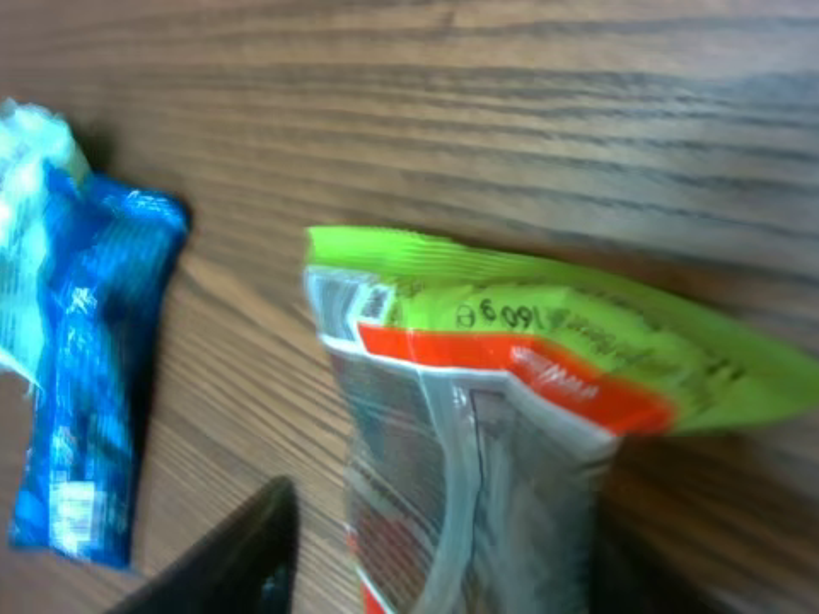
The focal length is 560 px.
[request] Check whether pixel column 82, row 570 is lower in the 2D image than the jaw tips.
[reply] yes
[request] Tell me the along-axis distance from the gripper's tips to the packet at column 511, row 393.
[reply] 3.1 centimetres
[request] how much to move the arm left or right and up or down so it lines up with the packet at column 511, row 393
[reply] right: 2.0 centimetres; up: 0.3 centimetres
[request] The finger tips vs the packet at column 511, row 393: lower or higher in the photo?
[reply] lower
